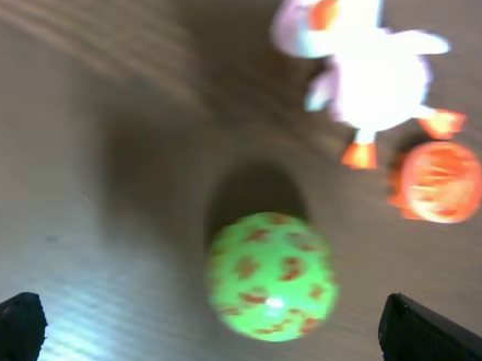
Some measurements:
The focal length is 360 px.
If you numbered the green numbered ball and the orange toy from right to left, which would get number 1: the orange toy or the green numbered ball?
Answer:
the orange toy
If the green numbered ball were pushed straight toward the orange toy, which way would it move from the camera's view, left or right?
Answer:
right
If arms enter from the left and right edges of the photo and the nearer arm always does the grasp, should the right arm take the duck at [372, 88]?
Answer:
yes
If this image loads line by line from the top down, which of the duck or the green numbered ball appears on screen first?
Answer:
the duck
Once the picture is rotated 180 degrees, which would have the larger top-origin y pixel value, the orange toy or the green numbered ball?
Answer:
the orange toy
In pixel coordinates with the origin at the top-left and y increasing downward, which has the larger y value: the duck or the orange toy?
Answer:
the orange toy
